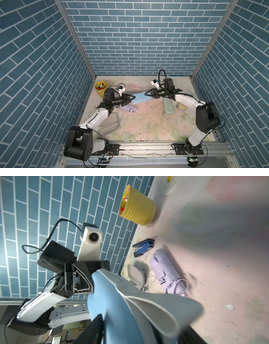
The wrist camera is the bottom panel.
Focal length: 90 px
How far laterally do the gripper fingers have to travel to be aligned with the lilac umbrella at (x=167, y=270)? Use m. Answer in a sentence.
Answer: The lateral offset of the lilac umbrella at (x=167, y=270) from the gripper fingertips is 0.096 metres right.
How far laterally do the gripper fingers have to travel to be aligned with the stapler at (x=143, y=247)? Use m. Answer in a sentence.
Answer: The lateral offset of the stapler at (x=143, y=247) from the gripper fingertips is 0.033 metres right.
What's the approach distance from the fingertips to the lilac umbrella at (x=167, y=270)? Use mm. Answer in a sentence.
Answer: Along where the gripper points, the separation between its tips and the lilac umbrella at (x=167, y=270) is 187 millimetres.
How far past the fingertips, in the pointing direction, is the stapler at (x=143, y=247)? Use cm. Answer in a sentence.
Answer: The forward distance from the fingertips along the gripper's axis to the stapler at (x=143, y=247) is 37.4 centimetres.
